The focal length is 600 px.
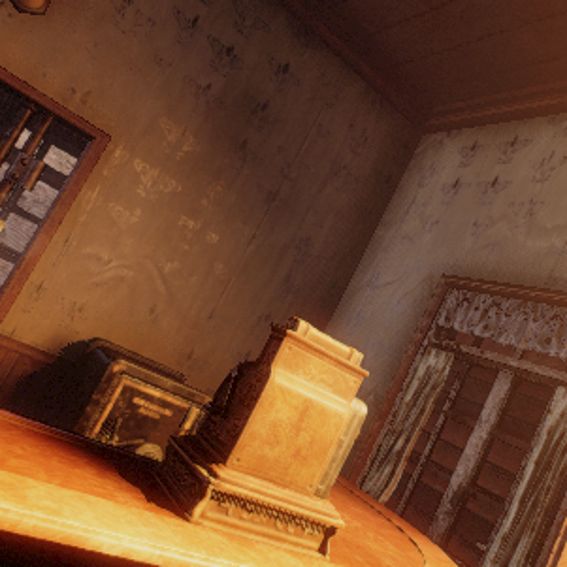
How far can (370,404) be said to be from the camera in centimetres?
402

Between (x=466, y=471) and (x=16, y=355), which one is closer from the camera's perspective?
(x=466, y=471)

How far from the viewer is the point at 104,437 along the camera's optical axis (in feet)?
11.2

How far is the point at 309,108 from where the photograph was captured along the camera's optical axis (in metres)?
4.66

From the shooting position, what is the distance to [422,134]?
5.14 meters

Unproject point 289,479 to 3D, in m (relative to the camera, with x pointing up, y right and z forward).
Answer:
(-0.58, 0.03, 1.77)

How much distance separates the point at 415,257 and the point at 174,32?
224 cm

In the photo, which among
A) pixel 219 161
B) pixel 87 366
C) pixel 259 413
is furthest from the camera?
pixel 219 161

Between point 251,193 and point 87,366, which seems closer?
point 87,366

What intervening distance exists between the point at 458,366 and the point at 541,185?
2.43 m

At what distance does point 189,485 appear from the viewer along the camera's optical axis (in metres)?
1.71

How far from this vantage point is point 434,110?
501cm

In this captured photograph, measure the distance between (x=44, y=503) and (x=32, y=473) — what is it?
7.8 inches

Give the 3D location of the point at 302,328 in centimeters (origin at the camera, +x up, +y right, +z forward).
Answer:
(-14, 7, 178)

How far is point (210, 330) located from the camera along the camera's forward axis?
14.8 ft

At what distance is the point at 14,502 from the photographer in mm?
1242

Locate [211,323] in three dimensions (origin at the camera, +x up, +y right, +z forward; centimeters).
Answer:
(-30, -49, 451)

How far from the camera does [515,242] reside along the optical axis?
11.9 feet

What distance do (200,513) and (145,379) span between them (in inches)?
76.0

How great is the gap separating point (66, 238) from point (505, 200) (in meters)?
2.84

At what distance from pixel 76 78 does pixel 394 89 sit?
2.37 m

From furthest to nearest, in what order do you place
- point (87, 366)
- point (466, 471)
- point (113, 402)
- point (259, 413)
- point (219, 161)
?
point (219, 161) > point (87, 366) > point (113, 402) > point (466, 471) > point (259, 413)

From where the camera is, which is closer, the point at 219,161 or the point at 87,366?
the point at 87,366
